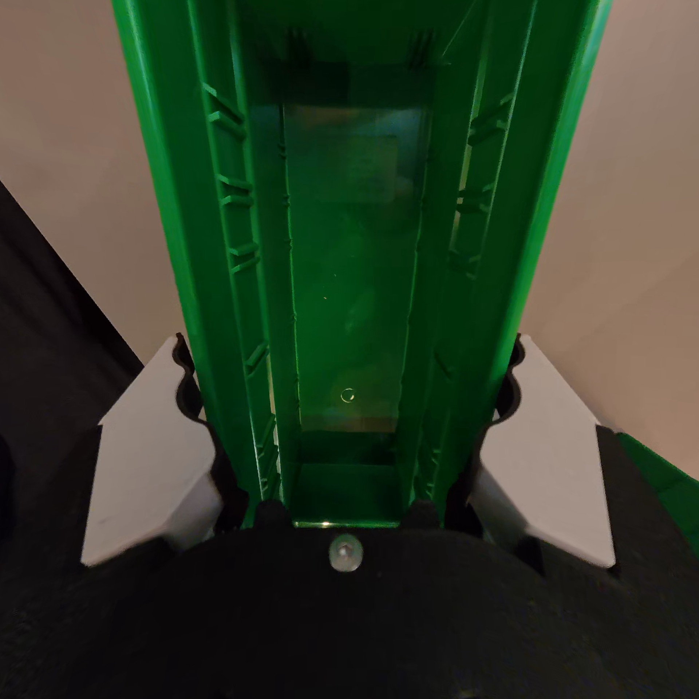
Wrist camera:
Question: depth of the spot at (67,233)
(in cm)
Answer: 17.9 centimeters

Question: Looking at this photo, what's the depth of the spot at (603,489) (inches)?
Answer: 2.5 inches

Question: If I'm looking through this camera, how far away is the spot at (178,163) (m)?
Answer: 0.081 meters

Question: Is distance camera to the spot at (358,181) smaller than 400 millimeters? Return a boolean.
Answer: True

